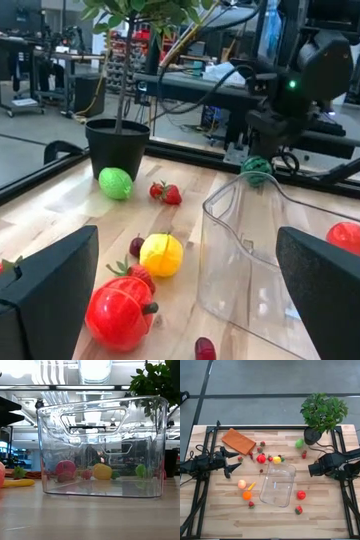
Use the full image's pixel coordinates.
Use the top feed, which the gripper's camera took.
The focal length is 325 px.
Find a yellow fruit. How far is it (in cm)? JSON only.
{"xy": [161, 254], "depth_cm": 36.1}
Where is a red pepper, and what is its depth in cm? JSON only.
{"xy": [119, 312], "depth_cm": 25.8}
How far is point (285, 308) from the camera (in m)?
0.31
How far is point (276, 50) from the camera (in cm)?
53.0
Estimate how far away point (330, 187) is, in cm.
68.3
